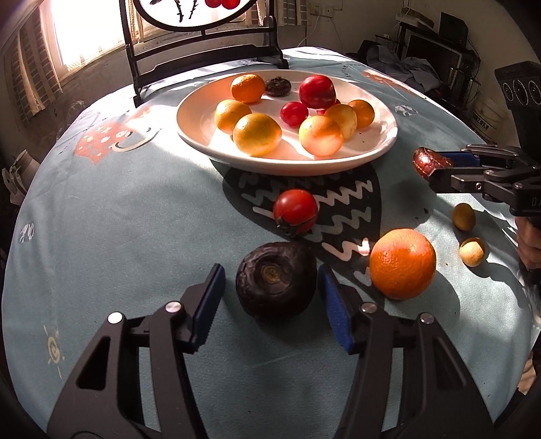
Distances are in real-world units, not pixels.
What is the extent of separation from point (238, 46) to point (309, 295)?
53.7 cm

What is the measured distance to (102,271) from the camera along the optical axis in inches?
4.68

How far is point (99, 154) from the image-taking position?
0.205 metres

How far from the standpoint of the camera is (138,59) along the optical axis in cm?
29.0

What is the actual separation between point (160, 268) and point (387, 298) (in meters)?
0.153

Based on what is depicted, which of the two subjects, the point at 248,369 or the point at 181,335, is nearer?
the point at 181,335

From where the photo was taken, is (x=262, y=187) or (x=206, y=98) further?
(x=206, y=98)

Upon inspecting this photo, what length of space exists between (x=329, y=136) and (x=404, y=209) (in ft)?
0.303

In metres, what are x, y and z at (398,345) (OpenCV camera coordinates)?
(0.051, 0.053, 0.059)

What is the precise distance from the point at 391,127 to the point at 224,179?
0.592 feet

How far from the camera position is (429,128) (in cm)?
23.2

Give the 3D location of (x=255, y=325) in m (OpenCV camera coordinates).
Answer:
(-0.008, 0.063, 0.107)

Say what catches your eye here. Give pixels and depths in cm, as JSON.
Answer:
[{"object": "dark wrinkled fruit", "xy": [276, 278], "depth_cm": 10.2}, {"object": "white plate", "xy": [202, 118], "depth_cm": 22.3}, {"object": "tablecloth", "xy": [118, 220], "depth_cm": 14.7}]

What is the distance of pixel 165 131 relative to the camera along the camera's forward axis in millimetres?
232

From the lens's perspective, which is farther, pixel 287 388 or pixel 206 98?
pixel 206 98

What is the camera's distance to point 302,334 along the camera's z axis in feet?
0.338

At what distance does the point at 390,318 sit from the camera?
64 millimetres

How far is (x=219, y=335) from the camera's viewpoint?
0.102 m
